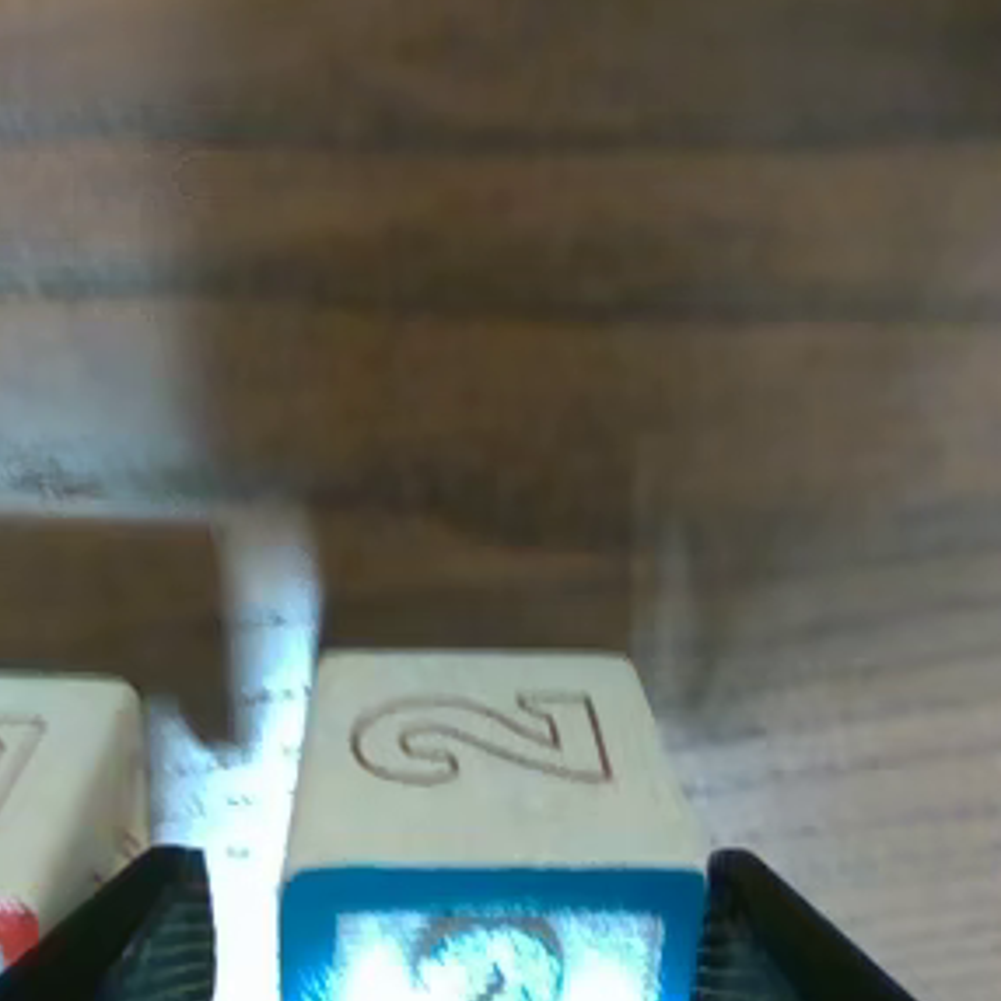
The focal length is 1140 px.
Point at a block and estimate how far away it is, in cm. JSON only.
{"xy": [495, 841], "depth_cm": 7.7}
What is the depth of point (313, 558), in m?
0.101
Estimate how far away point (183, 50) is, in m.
0.086
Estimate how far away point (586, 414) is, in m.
0.097
